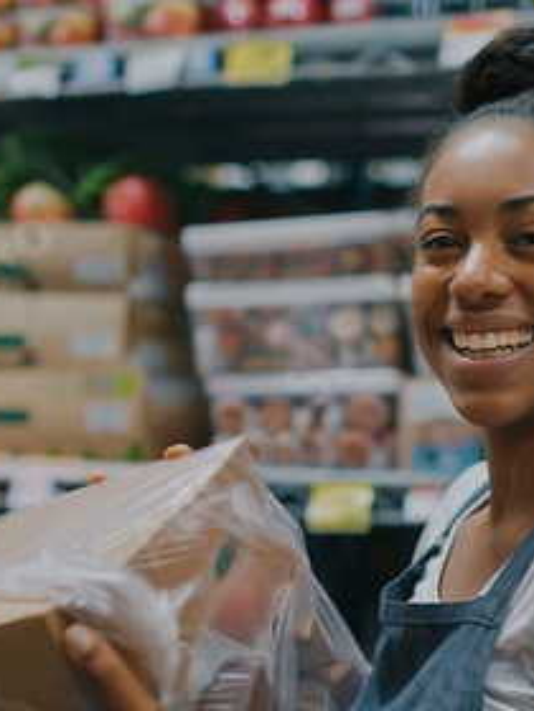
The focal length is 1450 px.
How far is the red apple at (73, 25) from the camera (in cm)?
281.8
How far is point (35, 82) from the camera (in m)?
2.635
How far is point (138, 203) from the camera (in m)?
2.799
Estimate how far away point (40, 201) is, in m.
2.785
